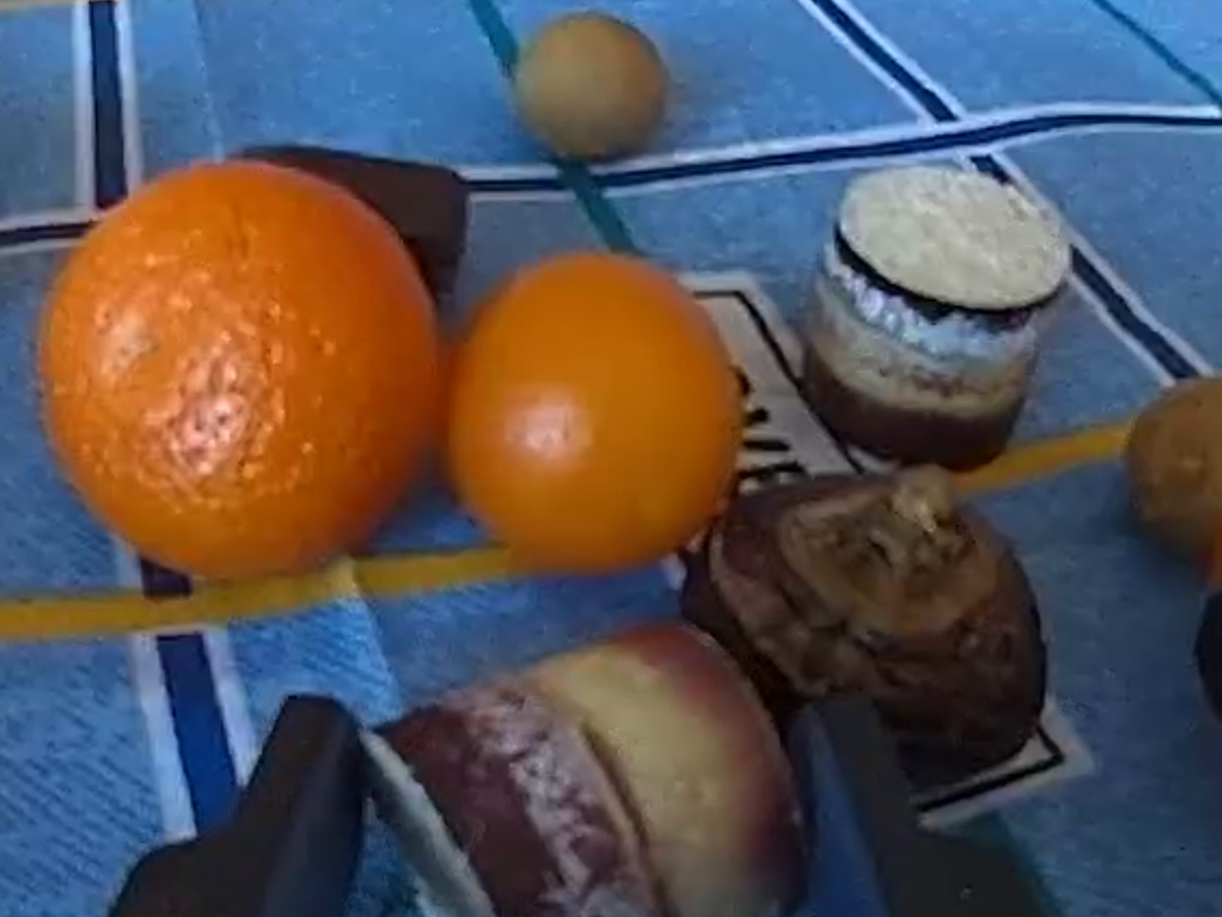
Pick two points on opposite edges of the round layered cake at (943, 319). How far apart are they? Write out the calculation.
Real size ~ 3.1 cm
Opposite edges: (816, 277), (1040, 352)
Apparent size = sqrt((1040 - 816)**2 + (352 - 277)**2) = 236 px
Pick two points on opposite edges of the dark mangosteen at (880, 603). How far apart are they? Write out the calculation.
Real size ~ 4.2 cm
Opposite edges: (756, 485), (1029, 746)
Apparent size = sqrt((1029 - 756)**2 + (746 - 485)**2) = 378 px
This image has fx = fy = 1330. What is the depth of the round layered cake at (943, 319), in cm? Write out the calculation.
Depth = focal length * real size / apparent size = 1330 * 3.1 / 236 = 17.5 cm
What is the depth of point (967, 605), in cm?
13.3
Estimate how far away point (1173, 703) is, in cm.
14.9
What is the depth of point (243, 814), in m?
0.096
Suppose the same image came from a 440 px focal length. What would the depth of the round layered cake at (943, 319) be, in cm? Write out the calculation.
Depth = focal length * real size / apparent size = 440 * 3.1 / 236 = 5.8 cm
